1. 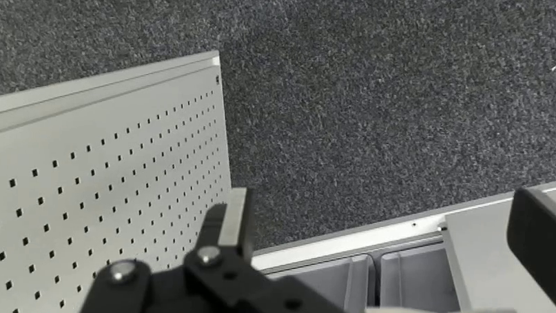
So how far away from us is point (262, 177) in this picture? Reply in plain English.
From the look of it, point (262, 177) is 1.39 m from the camera.
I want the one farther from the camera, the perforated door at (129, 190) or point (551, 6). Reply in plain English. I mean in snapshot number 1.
Between the perforated door at (129, 190) and point (551, 6), the one lying at greater depth is point (551, 6).
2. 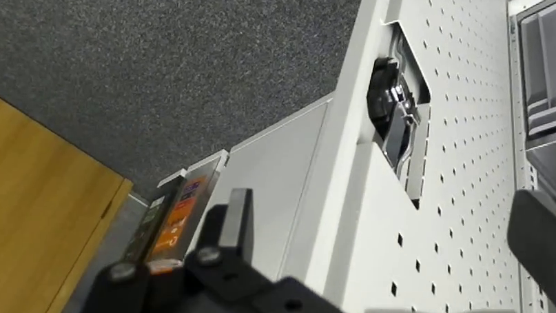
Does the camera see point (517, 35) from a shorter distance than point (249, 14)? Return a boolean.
true
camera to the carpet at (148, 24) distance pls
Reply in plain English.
From the viewpoint of this photo, the carpet at (148, 24) is 1.78 m away.
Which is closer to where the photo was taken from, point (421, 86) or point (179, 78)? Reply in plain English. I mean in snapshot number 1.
Of point (421, 86) and point (179, 78), the lower depth value goes to point (179, 78).
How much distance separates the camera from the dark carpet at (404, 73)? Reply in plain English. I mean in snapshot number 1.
The dark carpet at (404, 73) appears at a camera distance of 1.22 m.
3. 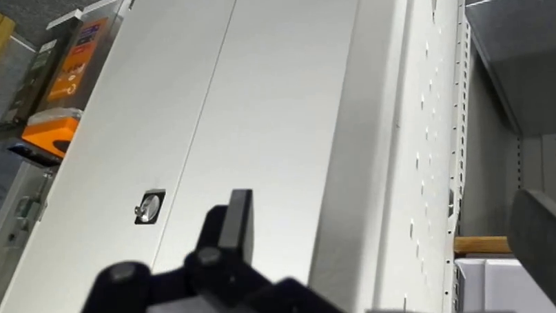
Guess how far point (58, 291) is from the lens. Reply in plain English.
Seen from the camera, point (58, 291) lies at a depth of 1.32 m.
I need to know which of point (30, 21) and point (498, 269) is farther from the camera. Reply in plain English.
Between point (498, 269) and point (30, 21), the one that lies farther from the camera is point (30, 21).
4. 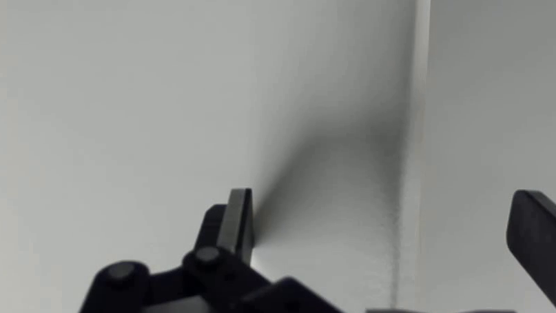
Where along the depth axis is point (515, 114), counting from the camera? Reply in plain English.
The z-distance from the camera to point (515, 114) is 0.55 m.
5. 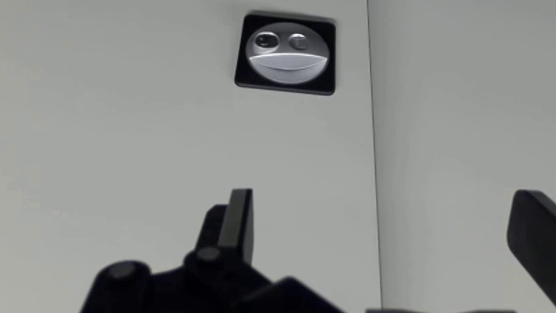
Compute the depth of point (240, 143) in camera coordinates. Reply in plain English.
Point (240, 143) lies at roughly 0.38 m from the camera.
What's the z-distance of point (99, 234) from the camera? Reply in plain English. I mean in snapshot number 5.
The camera's distance to point (99, 234) comes out to 0.33 m.
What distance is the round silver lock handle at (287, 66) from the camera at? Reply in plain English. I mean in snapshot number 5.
The z-distance from the camera to the round silver lock handle at (287, 66) is 0.41 m.
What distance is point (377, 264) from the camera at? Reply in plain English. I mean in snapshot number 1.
The estimated depth of point (377, 264) from the camera is 1.26 m.
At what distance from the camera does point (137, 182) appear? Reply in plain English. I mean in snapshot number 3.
Along the camera's viewing axis, point (137, 182) is 1.34 m out.
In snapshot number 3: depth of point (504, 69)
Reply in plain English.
Along the camera's viewing axis, point (504, 69) is 1.13 m out.
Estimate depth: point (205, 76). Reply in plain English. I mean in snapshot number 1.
The image puts point (205, 76) at a depth of 1.18 m.
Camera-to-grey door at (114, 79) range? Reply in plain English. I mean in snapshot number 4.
The distance from the camera to the grey door at (114, 79) is 0.54 m.
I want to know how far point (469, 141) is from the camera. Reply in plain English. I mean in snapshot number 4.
Looking through the camera, point (469, 141) is about 0.54 m away.
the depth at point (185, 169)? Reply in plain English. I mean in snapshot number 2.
The depth of point (185, 169) is 2.50 m.
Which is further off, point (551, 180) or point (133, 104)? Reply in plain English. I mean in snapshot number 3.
Measured from the camera, the farther of point (551, 180) and point (133, 104) is point (133, 104).
